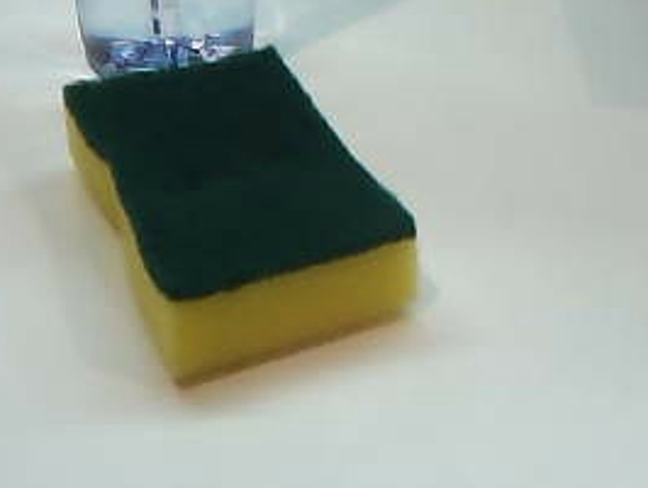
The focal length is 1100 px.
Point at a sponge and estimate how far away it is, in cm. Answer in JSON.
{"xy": [269, 245], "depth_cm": 28.3}
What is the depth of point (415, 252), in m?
0.292
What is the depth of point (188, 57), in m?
0.387
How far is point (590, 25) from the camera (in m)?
0.443
